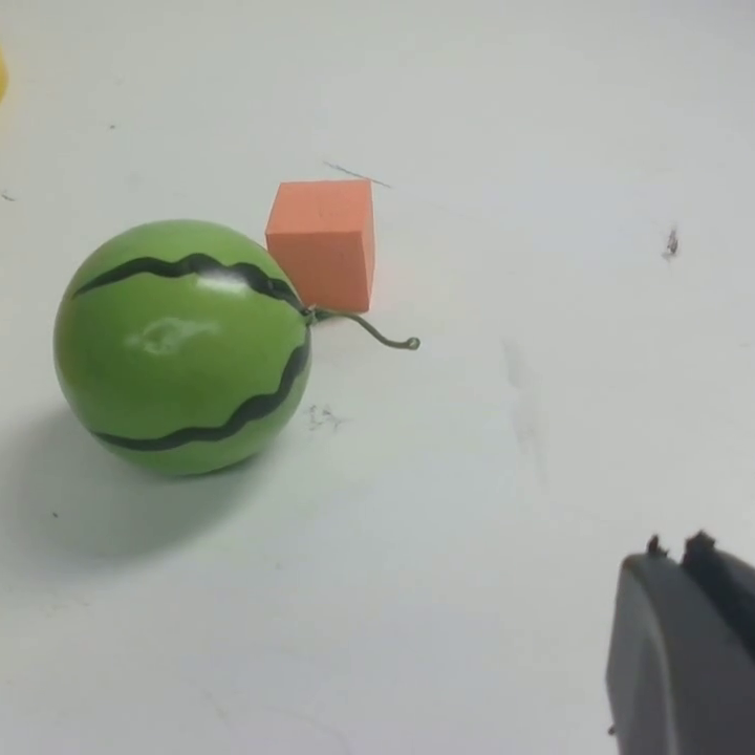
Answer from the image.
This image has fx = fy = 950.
(1) gripper aperture needed for the green watermelon ball located at (180, 337) (meters)? No need to be exact. Number only.
Solution: 0.07
(2) How far from the camera would you say the green watermelon ball located at (180, 337) is (meters)? No need to be exact. Number only.
Solution: 0.25
